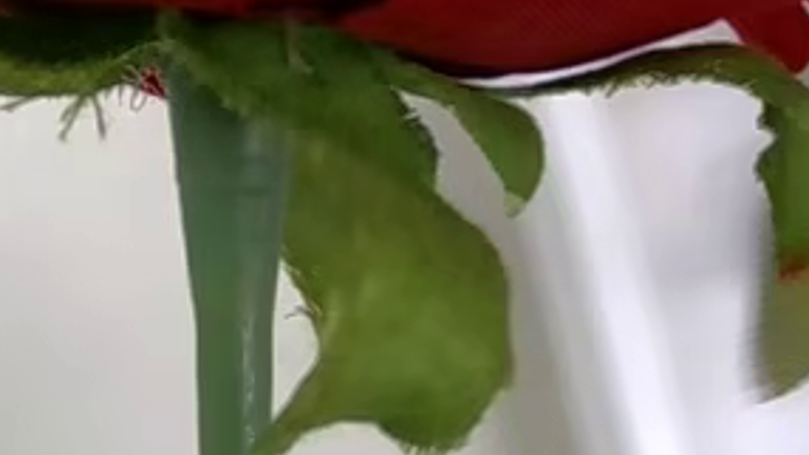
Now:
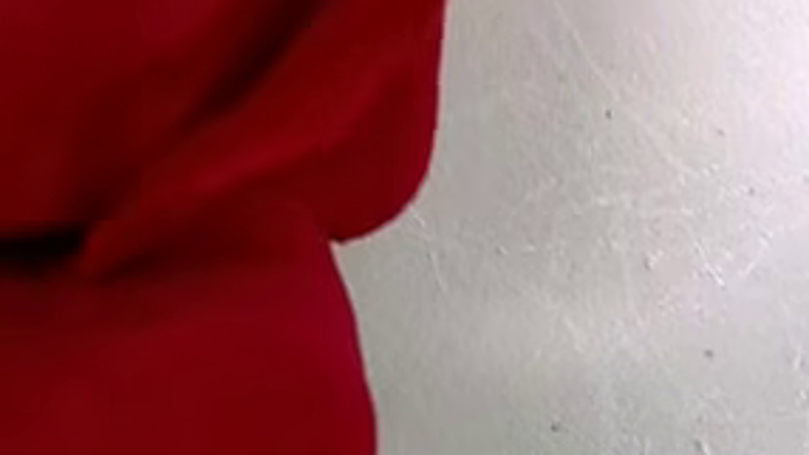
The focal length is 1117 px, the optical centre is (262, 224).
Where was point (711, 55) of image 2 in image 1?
out of view
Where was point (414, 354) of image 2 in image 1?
out of view
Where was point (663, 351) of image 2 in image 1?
out of view
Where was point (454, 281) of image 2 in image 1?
out of view
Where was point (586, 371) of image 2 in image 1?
out of view
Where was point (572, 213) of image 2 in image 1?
out of view
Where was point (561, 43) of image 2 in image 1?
out of view
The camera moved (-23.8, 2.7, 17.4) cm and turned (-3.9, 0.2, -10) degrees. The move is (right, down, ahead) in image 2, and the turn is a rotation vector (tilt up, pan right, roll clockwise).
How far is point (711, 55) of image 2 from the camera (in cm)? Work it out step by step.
In image 1: out of view, so can't triangulate
Estimated depth: about 9.7 cm
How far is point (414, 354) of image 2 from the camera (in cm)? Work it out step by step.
In image 1: out of view, so can't triangulate
Estimated depth: about 10.1 cm
